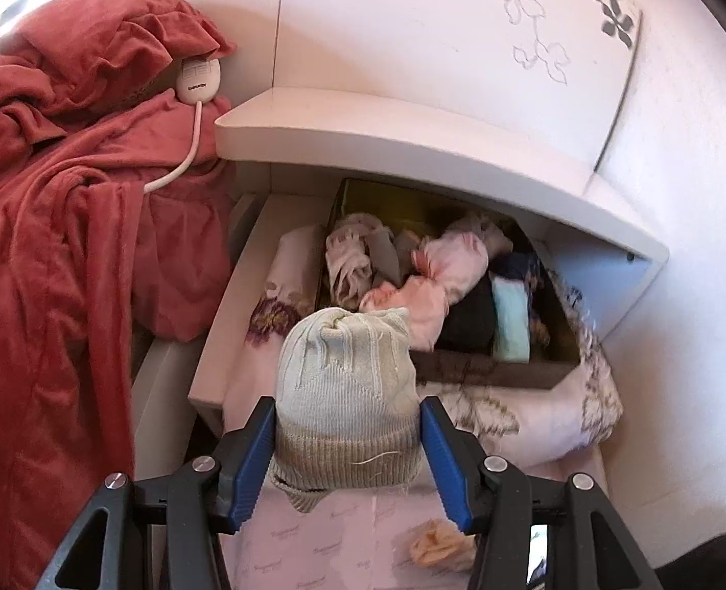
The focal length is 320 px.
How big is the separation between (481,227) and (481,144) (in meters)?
0.143

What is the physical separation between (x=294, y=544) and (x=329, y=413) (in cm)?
27.1

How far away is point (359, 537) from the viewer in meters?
0.265

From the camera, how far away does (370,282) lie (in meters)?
0.296

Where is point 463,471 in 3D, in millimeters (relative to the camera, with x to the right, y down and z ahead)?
(26, 45, 69)

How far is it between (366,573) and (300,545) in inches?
3.05

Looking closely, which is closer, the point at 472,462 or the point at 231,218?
the point at 472,462

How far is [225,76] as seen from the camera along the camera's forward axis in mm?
339

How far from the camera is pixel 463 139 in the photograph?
265mm

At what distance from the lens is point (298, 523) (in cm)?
26.5

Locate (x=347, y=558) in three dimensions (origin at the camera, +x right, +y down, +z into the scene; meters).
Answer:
(-0.013, 0.275, 0.246)

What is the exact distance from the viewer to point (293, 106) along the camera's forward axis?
0.265 meters

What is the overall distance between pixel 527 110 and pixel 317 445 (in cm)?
49.1

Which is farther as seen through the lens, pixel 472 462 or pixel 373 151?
pixel 373 151

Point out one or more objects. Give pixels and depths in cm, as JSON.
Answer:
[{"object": "dark box", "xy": [498, 373], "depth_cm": 27.1}]

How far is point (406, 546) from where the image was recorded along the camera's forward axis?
262 mm

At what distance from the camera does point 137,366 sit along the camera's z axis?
0.240m
